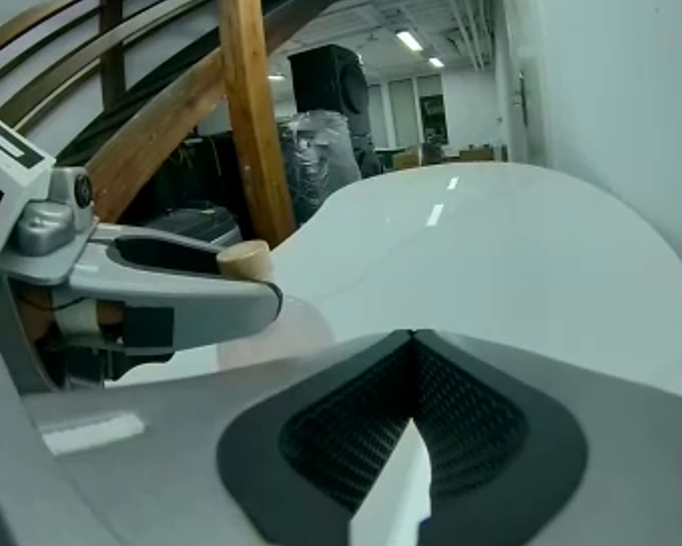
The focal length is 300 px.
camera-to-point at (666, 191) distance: 0.198 m
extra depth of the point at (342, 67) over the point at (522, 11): 1.306 m
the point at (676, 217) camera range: 0.187 m
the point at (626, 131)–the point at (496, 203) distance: 0.236 m
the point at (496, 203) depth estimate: 0.453 m
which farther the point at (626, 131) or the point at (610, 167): the point at (610, 167)
